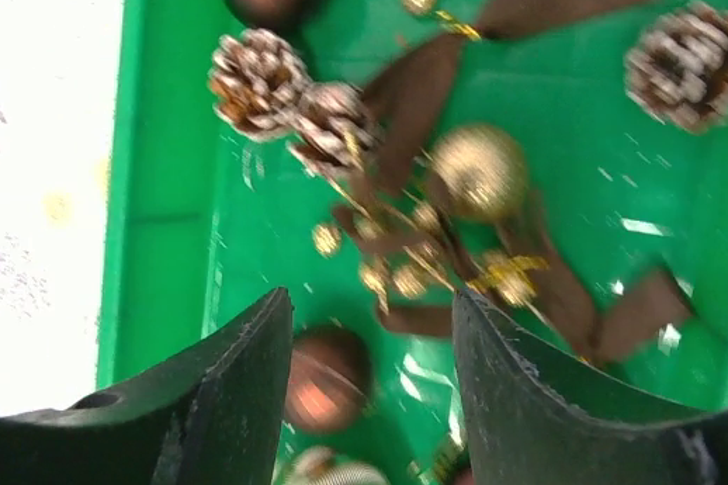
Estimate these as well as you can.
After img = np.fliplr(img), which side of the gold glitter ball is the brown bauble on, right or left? Right
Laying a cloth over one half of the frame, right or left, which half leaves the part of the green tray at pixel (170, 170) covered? Left
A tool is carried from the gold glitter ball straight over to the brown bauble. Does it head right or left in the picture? Left
